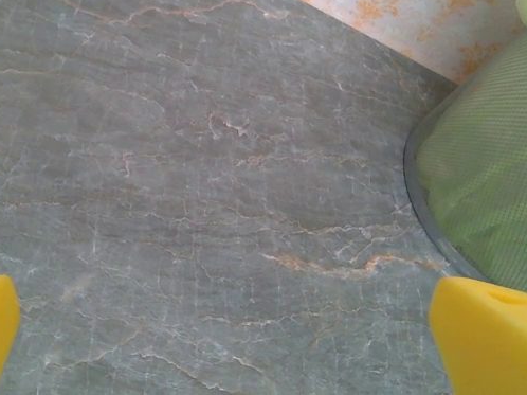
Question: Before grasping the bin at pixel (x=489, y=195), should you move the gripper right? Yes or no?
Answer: yes

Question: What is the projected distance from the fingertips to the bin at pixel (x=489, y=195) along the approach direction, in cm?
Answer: around 21.0 cm

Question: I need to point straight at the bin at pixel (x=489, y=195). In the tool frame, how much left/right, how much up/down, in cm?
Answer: right 21.0 cm, down 10.7 cm

